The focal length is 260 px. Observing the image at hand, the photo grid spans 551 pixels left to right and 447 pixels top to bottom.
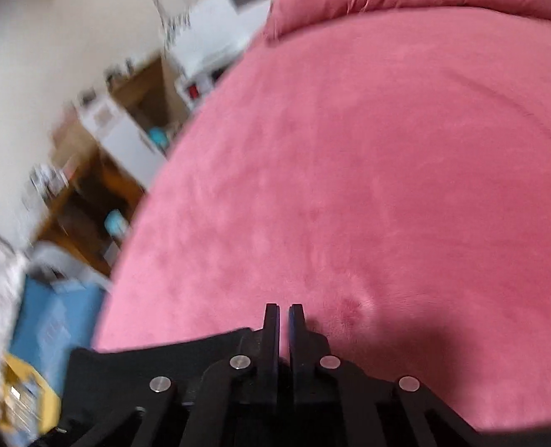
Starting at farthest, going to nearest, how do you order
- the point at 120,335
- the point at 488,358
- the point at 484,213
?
the point at 120,335
the point at 484,213
the point at 488,358

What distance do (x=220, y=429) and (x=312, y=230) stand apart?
0.557ft

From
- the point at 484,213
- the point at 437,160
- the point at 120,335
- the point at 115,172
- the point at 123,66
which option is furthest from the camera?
the point at 123,66

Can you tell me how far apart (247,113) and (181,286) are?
310mm

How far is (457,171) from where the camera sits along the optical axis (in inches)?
6.78

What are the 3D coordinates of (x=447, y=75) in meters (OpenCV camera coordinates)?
(0.239, -0.216, 0.257)

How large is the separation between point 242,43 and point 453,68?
153.4cm

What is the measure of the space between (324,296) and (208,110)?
54.0 centimetres

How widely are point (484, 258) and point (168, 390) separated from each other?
185mm

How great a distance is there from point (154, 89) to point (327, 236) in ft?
7.043

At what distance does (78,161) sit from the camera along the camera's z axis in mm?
1025

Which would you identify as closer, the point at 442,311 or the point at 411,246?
the point at 442,311

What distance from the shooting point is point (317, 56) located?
47.8 centimetres

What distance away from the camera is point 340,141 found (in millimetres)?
259

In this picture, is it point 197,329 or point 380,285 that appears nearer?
point 380,285

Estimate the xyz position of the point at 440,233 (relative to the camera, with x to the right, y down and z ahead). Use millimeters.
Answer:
(115, 5, 152)

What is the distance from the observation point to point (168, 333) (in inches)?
8.24

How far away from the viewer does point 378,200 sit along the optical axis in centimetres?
19.3

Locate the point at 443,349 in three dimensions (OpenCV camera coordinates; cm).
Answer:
(9.6, 7.1, 11.1)

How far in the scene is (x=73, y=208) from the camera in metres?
1.135

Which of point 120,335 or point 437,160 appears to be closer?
point 437,160

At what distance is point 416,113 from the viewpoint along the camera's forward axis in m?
0.235

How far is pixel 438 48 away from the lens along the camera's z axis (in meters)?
0.318
